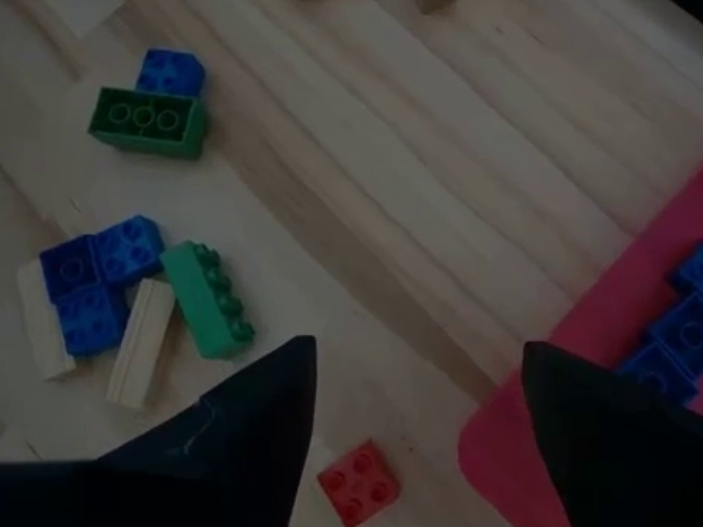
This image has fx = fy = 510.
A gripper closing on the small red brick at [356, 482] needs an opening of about 4 centimeters.
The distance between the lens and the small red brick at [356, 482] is 26 centimeters.
